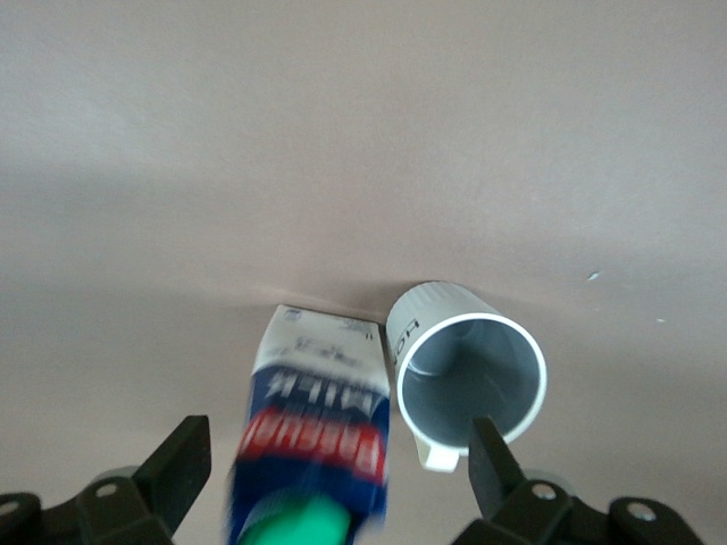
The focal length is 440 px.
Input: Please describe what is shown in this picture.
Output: A blue, white and red carton with a green cap and a white mug are side by side on a plain pale surface, with two black gripper fingers visible at the bottom of the view.
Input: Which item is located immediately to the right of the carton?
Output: A white mug.
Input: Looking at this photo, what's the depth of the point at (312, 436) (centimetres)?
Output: 18.4 cm
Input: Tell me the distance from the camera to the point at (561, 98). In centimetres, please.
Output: 30.2 cm
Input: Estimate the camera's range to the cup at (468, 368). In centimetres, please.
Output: 31.6 cm
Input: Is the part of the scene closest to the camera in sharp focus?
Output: No, it is somewhat blurred.
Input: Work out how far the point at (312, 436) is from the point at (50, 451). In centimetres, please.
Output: 27.3 cm
